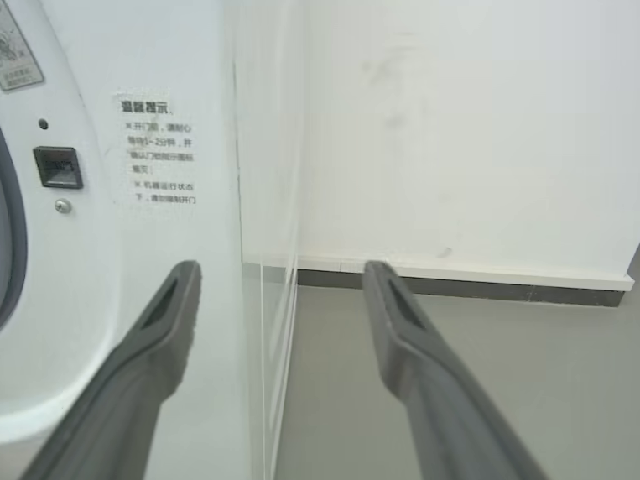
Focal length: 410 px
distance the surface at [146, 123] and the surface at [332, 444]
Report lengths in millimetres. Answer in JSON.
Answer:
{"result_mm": 566}
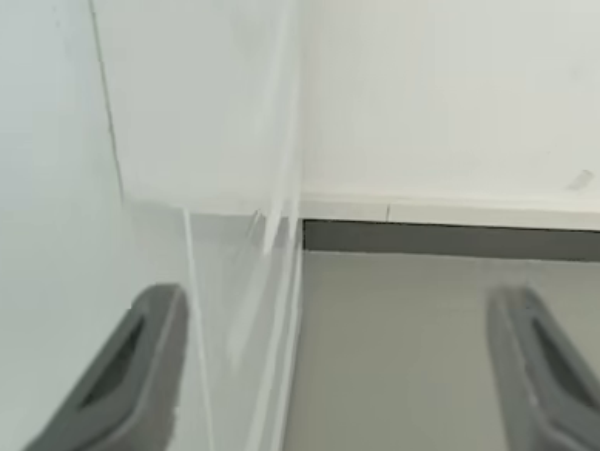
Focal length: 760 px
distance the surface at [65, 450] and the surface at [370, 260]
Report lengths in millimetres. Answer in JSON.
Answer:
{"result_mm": 828}
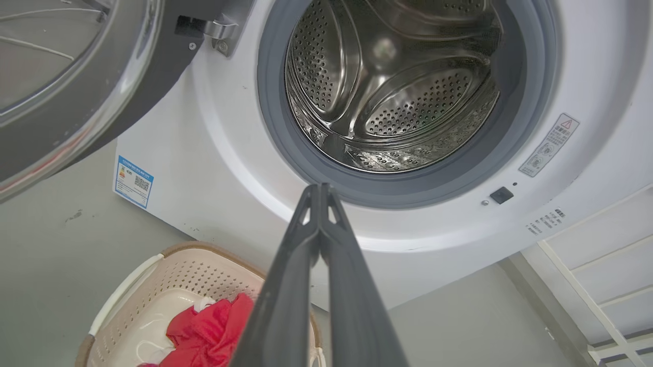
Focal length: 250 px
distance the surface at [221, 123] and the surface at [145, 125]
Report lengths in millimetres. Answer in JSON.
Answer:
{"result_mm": 122}
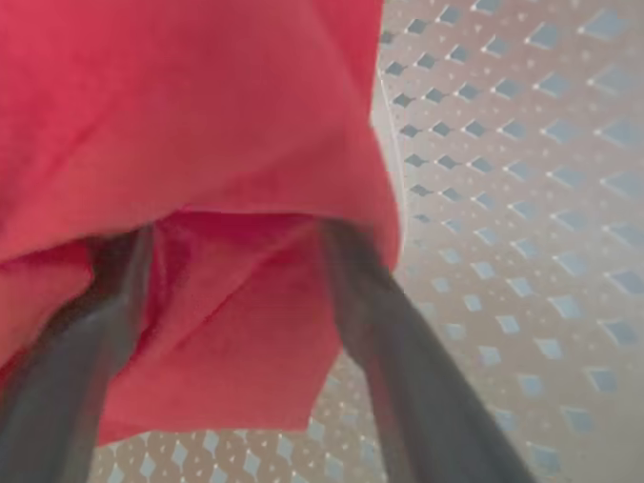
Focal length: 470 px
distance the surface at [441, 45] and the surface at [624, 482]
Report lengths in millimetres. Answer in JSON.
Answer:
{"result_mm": 143}
